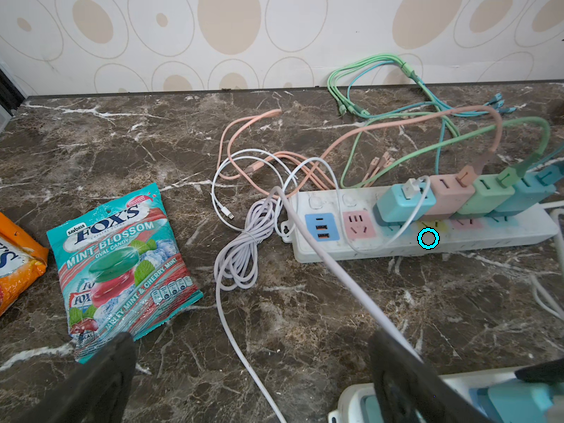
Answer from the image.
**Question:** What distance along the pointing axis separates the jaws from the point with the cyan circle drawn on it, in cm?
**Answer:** 16.0

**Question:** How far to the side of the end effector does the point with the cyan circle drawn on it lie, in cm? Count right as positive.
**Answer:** 20.0

